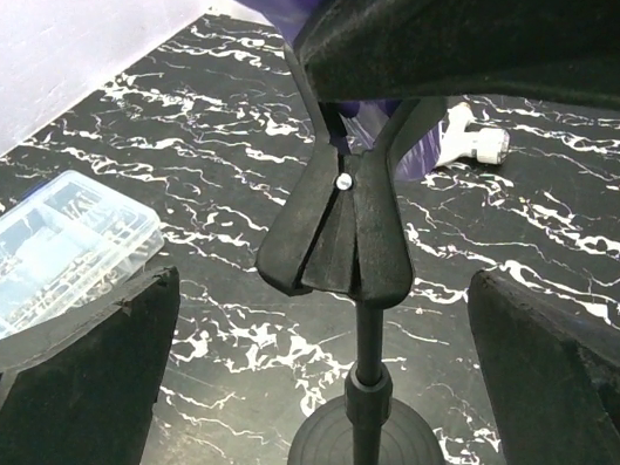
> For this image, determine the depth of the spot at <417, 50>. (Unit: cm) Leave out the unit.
6.6
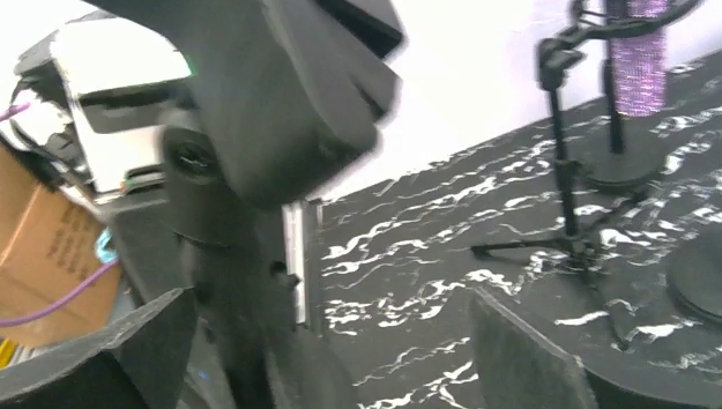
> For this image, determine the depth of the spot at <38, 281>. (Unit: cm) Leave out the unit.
67.9
